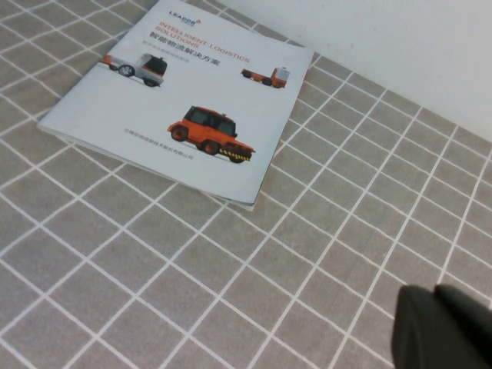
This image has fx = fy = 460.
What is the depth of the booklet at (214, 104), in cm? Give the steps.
True span: about 21.0 cm
Edge pixels: (100, 60), (282, 130)
Span in pixels = sqrt((282 - 100)^2 + (130 - 60)^2) = 195 px
Depth = focal length * true span / span in pixels = 460 * 21.0 / 195 = 49.5 cm
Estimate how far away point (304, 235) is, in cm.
41.6
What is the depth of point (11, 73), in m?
0.469
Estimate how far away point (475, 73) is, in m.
0.541
